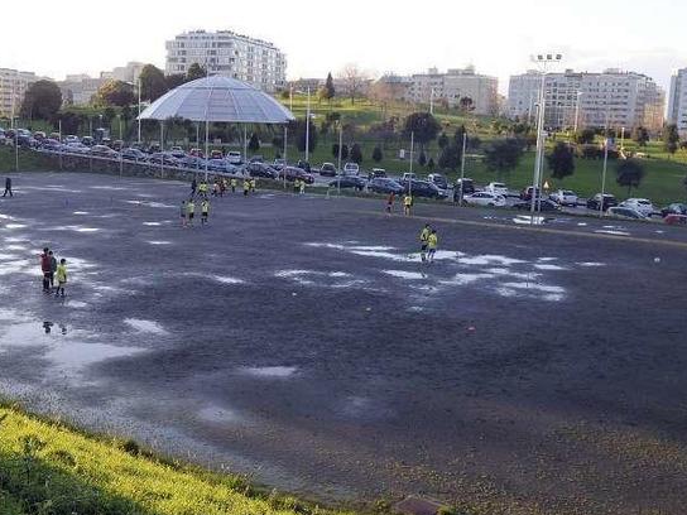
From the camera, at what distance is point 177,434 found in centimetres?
1075

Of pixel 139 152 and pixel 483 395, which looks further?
pixel 139 152

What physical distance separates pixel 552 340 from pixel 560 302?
4121mm

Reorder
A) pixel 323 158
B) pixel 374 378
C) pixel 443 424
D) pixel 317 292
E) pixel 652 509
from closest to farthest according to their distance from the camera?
1. pixel 652 509
2. pixel 443 424
3. pixel 374 378
4. pixel 317 292
5. pixel 323 158

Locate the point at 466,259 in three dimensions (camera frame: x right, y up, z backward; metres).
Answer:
(4.14, -0.06, -26.76)

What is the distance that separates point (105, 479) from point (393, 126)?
73839mm

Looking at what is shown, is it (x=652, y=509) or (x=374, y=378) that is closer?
(x=652, y=509)

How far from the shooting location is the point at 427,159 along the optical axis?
70.6 meters

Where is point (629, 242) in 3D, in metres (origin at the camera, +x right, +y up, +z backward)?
(11.68, 0.59, -32.49)

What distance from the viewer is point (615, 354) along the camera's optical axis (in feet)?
51.1

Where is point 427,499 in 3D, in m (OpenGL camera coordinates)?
(0.96, -2.75, -9.02)

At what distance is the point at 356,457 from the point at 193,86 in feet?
196

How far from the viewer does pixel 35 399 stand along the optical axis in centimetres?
1189

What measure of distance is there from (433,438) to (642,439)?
116 inches

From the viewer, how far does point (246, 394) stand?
1244 cm

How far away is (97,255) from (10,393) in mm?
13066

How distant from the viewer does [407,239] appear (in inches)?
1227

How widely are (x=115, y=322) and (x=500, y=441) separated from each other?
9119 millimetres

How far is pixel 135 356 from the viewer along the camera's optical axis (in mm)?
14296

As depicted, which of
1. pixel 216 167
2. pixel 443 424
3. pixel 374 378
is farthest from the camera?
pixel 216 167

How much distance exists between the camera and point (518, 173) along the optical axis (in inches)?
2508

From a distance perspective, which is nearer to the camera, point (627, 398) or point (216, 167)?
point (627, 398)

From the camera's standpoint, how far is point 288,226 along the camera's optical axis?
3349cm
